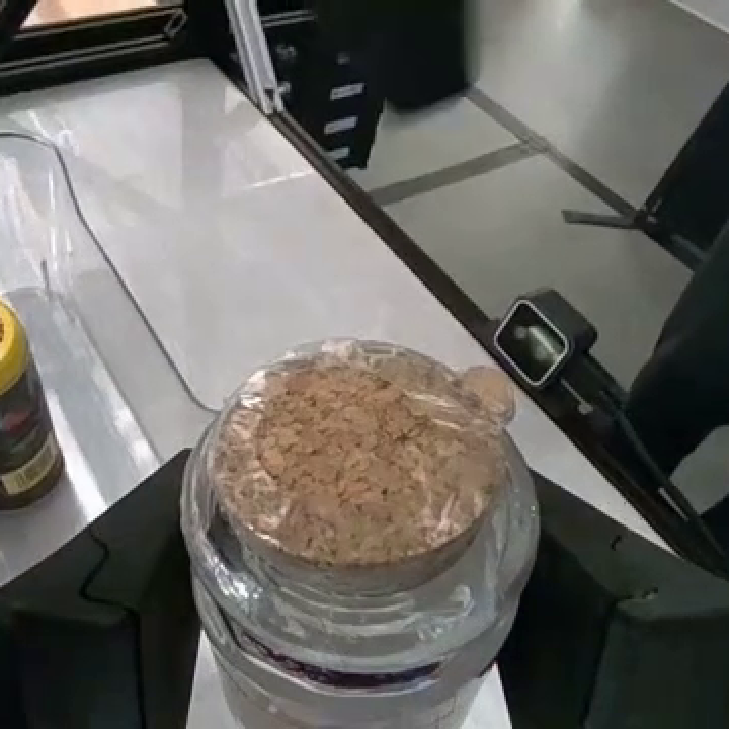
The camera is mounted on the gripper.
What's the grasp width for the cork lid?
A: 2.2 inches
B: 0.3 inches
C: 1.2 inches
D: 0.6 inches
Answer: C
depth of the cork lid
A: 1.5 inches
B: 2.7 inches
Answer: B
